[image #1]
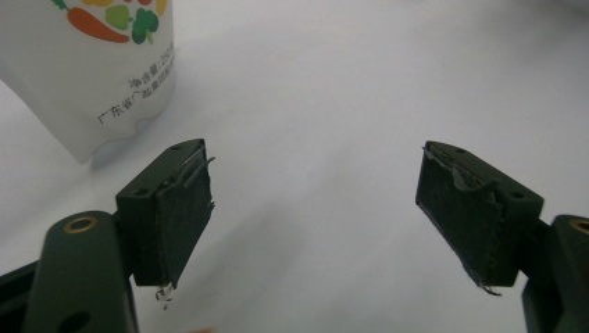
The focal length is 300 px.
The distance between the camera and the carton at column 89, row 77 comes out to 11.9cm.
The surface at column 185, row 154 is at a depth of 9.0cm.
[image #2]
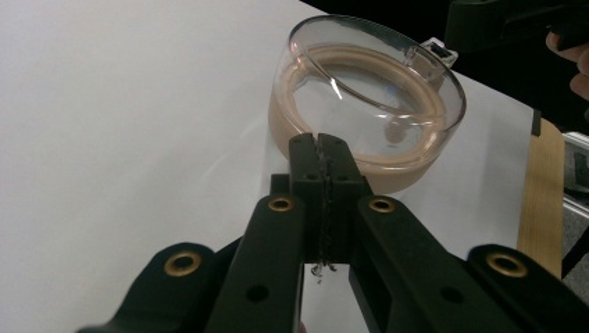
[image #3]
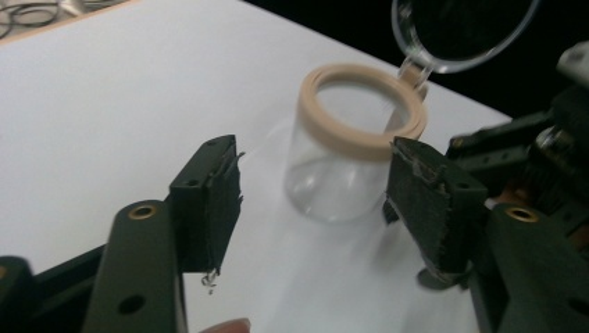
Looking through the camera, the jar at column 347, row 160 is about 17.6cm away.
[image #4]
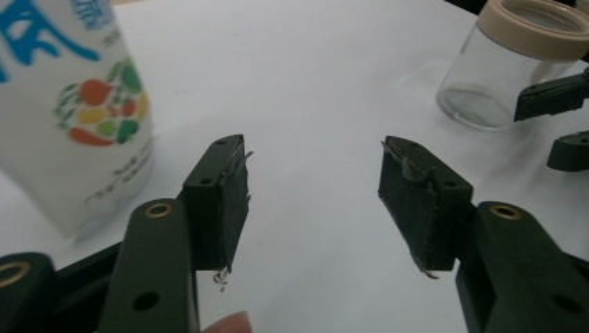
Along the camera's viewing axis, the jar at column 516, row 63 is 22.7cm out.
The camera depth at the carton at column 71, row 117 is 13.9cm.
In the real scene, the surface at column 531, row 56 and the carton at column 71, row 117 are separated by 29.3cm, point to point.
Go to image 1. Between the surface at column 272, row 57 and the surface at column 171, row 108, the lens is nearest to the surface at column 171, row 108.
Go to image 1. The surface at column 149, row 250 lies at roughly 7.3cm from the camera.
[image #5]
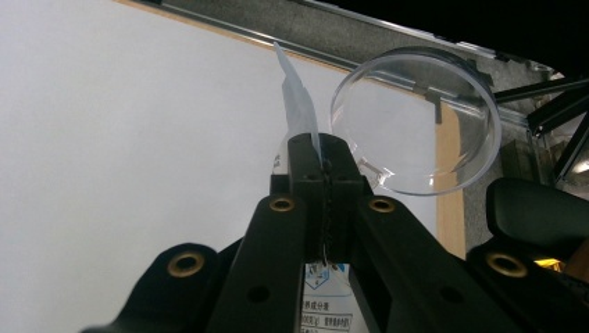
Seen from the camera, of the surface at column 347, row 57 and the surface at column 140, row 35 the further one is the surface at column 347, row 57.
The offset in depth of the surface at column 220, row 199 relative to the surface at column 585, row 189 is -97.7cm.
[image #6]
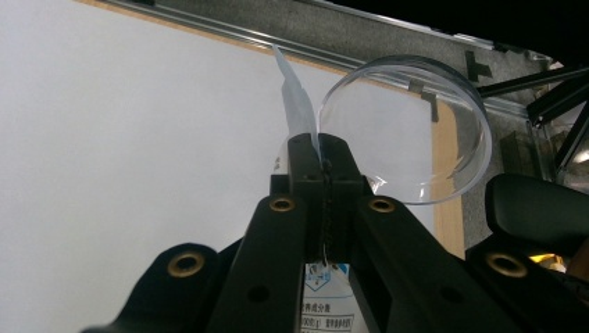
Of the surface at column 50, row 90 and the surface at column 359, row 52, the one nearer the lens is the surface at column 50, row 90.
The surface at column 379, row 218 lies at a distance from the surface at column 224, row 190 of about 21.4cm.
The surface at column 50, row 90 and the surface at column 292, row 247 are 32.6cm apart.
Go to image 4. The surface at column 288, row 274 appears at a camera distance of 17.4cm.
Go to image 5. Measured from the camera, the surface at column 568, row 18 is 112.4cm away.
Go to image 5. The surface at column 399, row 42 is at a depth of 140.1cm.
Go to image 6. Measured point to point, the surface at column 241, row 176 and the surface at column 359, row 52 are 118.5cm apart.
